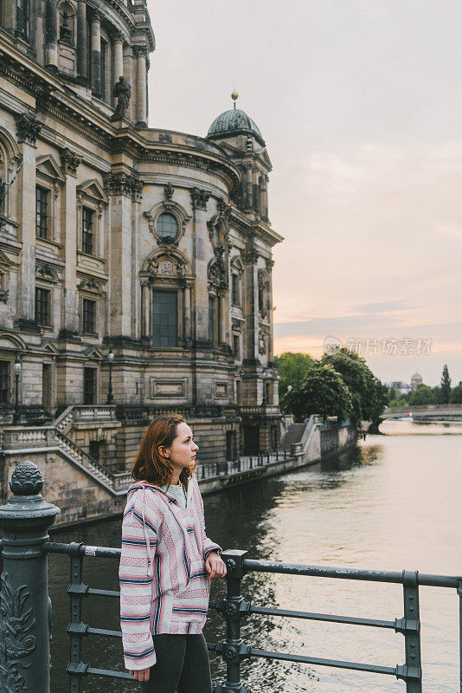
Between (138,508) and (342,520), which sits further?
(342,520)

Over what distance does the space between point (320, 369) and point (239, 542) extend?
162ft

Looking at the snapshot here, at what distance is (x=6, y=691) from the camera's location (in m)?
4.81

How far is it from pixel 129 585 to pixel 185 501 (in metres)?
0.64

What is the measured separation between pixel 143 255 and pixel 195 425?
11.5 metres

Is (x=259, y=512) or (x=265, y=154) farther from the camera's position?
(x=265, y=154)

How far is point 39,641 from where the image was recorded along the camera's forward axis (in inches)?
189

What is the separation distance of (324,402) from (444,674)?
189 ft

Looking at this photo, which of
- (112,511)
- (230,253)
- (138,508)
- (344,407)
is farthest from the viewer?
(344,407)

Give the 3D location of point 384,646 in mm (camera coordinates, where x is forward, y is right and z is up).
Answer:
(16031, 3898, -7609)

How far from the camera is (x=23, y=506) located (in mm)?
4672

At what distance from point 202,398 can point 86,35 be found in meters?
23.6

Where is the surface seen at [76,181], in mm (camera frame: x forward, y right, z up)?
(35500, -8680, 9263)

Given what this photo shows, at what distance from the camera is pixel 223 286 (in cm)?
4466

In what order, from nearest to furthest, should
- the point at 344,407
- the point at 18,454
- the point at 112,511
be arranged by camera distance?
1. the point at 18,454
2. the point at 112,511
3. the point at 344,407

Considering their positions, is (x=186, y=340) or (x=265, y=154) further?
(x=265, y=154)

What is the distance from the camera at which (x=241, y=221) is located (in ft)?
185

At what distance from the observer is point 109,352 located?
124ft

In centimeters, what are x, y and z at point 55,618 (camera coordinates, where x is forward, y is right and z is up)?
(1620, -449, -698)

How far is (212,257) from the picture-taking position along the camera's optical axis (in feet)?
143

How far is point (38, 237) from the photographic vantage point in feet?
106

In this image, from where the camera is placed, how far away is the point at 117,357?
3781 centimetres

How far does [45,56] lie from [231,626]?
36.2m
